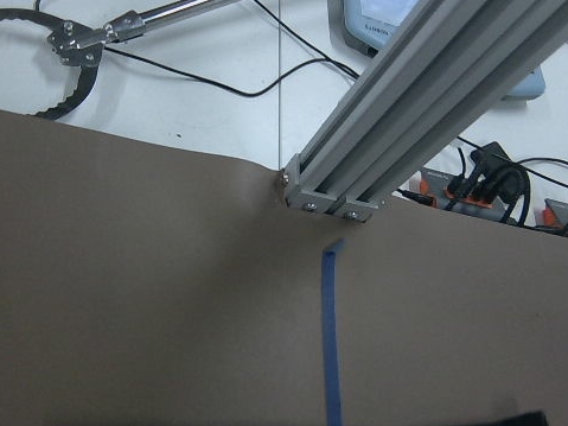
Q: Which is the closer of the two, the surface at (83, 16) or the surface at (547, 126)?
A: the surface at (83, 16)
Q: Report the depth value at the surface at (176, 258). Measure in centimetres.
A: roughly 33.6 cm
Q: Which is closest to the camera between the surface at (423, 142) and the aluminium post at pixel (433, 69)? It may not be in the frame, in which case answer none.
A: the aluminium post at pixel (433, 69)
